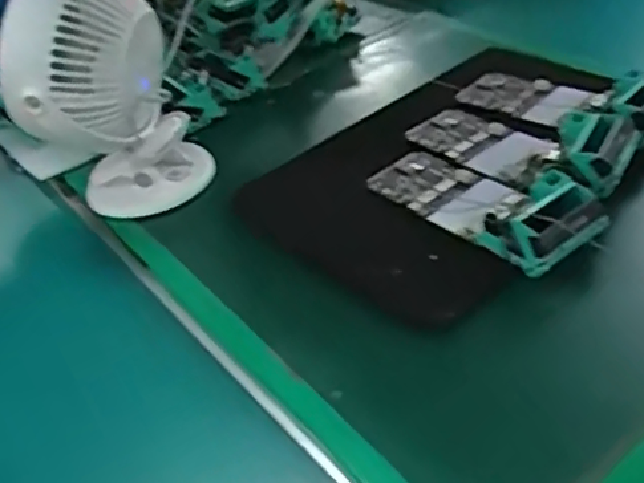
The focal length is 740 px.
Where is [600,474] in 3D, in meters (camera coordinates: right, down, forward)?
(0.146, 0.122, 0.380)

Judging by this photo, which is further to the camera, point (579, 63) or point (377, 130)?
point (579, 63)

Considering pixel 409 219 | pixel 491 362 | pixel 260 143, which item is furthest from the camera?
pixel 260 143

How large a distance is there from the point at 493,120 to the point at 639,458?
12.61 inches

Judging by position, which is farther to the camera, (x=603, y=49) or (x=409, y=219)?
(x=603, y=49)

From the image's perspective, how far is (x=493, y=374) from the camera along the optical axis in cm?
46.0

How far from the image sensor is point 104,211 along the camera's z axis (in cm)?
65.3

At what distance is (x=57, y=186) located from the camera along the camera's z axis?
0.714 meters

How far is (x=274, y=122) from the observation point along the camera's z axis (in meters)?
0.703

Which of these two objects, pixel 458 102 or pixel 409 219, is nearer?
pixel 409 219

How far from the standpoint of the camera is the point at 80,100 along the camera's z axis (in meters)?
0.547

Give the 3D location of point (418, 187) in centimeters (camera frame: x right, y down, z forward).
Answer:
(7.5, -4.2, 56.9)

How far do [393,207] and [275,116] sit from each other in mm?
196

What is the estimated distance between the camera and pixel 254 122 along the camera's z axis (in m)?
0.687

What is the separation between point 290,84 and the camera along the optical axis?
72.2 centimetres

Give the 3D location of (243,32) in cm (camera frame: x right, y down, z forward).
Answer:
(-7.4, -19.7, 70.2)

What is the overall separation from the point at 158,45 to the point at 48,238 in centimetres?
22.9

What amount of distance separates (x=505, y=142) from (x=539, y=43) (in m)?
0.452

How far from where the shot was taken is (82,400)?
0.890m

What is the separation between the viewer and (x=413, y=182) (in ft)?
1.881

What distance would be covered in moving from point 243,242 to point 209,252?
1.37 inches

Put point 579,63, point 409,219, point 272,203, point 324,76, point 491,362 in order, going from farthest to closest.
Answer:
point 579,63 > point 324,76 > point 272,203 > point 409,219 > point 491,362

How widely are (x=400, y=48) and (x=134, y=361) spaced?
1.514ft
